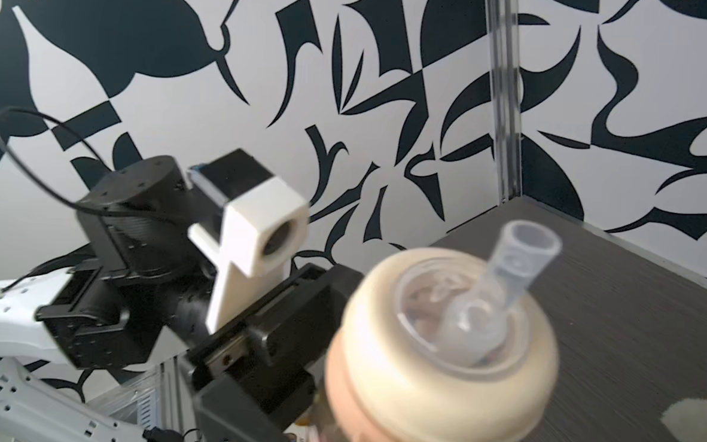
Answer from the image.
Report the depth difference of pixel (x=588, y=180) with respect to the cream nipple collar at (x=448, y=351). About 664 millimeters.
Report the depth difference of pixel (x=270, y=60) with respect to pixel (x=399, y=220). About -238 millimeters.
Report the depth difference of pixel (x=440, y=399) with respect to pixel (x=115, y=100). About -440 millimeters.
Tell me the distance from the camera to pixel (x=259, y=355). About 206 millimeters.
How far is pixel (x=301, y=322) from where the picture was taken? About 217 millimeters.
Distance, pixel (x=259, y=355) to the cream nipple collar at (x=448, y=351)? About 128 millimeters.
